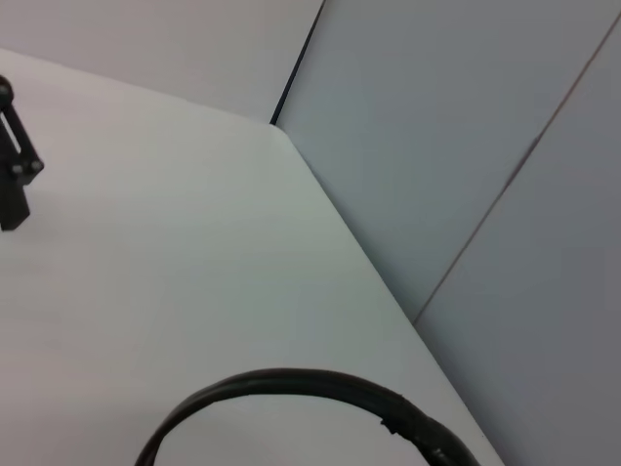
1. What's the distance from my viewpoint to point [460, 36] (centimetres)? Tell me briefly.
Point [460, 36] lies at roughly 56.1 cm from the camera.
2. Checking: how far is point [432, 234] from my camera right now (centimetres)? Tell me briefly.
From where the picture was taken, point [432, 234] is about 56.7 cm away.
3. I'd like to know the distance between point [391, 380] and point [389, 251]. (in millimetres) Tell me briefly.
The estimated distance from point [389, 251] to point [391, 380] is 174 mm.
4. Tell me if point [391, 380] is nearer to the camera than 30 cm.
no
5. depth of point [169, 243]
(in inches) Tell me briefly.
Point [169, 243] appears at a camera distance of 19.6 in.
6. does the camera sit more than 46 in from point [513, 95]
no
